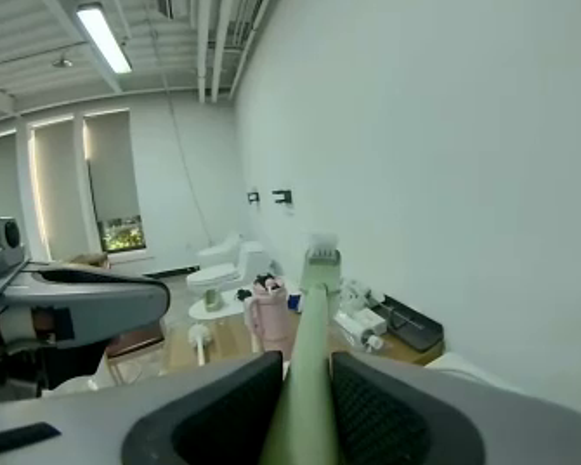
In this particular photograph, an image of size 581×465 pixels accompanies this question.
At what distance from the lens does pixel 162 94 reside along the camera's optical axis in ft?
11.50

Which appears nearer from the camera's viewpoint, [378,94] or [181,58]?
[378,94]

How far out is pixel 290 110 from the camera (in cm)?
159.8

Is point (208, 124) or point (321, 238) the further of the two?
point (208, 124)

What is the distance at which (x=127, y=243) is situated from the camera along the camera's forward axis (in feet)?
12.06

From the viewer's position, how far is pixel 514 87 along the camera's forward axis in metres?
0.38

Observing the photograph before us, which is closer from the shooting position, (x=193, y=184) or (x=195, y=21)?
(x=195, y=21)

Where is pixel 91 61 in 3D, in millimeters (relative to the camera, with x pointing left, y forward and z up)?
(2277, 2242, 1907)

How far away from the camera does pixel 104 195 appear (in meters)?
3.51

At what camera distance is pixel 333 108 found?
1096mm

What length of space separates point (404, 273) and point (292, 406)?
833mm

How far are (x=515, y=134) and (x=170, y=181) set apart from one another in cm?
401.2

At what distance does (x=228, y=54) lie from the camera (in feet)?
8.27

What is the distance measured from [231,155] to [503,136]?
12.396 feet

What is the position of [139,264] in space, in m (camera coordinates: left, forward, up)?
(2.303, 3.704, -0.494)

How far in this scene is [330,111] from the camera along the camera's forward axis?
1.14 m

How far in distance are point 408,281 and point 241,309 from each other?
0.98 metres

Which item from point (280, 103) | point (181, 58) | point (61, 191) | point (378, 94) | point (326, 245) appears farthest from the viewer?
point (61, 191)

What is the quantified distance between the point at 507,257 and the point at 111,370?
67.75 inches

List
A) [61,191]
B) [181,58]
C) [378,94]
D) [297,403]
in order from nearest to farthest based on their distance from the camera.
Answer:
1. [297,403]
2. [378,94]
3. [181,58]
4. [61,191]

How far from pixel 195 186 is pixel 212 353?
3.37 m

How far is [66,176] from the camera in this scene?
328.2 centimetres

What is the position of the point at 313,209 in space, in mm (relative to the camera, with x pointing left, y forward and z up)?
(-130, 1498, 136)
